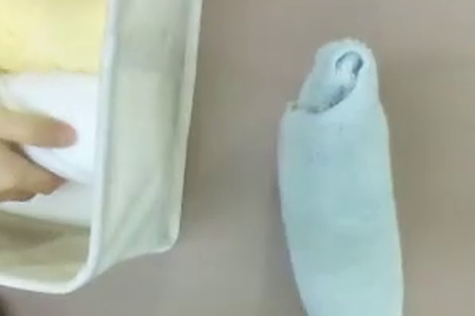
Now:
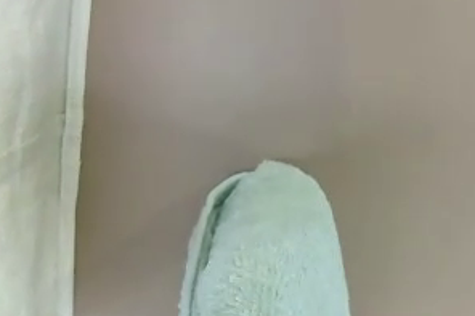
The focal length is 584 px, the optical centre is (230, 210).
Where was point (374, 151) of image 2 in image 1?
[398, 79]
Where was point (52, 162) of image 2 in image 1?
[179, 86]
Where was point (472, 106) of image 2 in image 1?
[461, 43]
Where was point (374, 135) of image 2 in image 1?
[397, 67]
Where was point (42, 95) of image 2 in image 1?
[177, 35]
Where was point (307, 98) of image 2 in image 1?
hidden
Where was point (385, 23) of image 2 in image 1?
out of view
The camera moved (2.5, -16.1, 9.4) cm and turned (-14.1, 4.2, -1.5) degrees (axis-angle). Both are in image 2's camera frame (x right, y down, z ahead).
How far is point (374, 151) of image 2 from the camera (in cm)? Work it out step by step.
Same point in image 1: (398, 79)
Lens distortion: too large to triangulate
Estimated depth ~ 28.5 cm
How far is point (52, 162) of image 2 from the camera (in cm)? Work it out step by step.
Same point in image 1: (179, 86)
Lens distortion: too large to triangulate
Estimated depth ~ 27.3 cm
